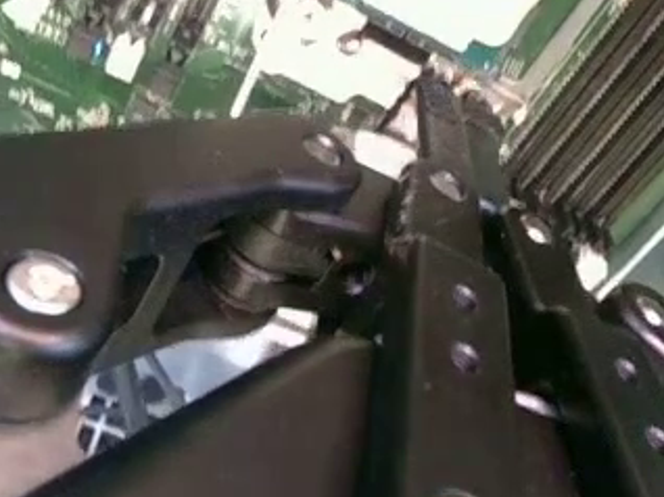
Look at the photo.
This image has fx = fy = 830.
Quick one: depth of point [126, 105]?
222 mm
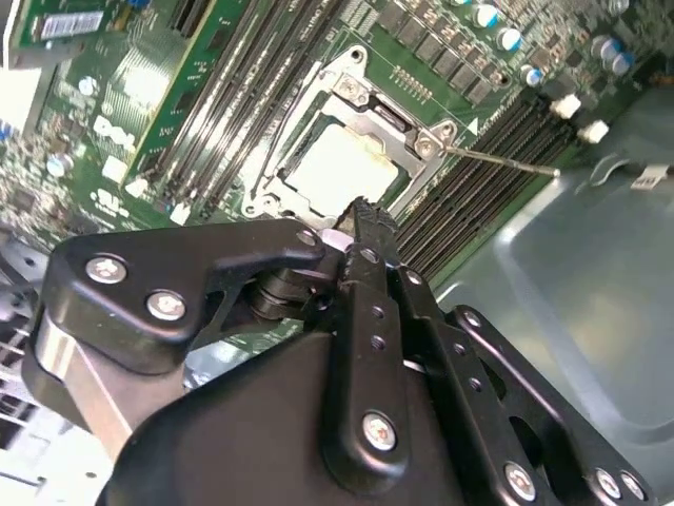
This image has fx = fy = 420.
Quick one: depth of point [294, 274]?
109 mm
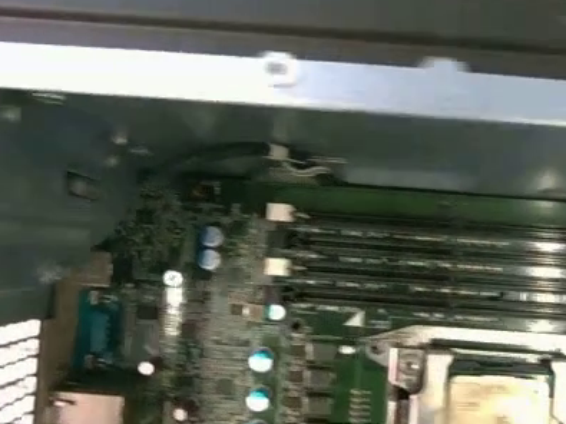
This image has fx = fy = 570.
Quick one: depth of the cpu cover at [493, 351]?
215 mm
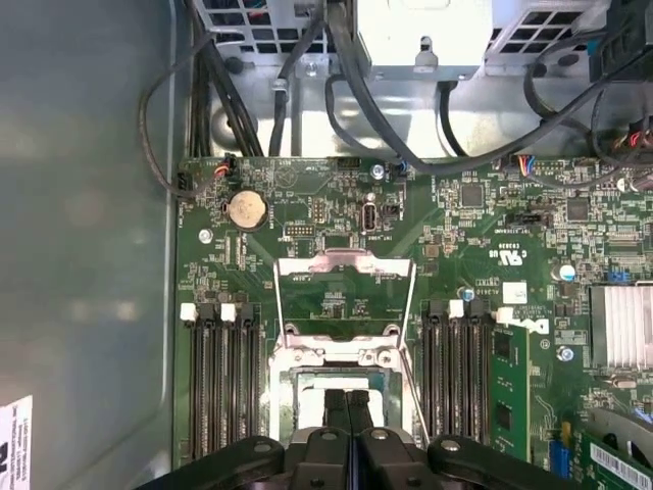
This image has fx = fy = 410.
Quick one: depth of the cpu cover at [348, 256]?
217 mm
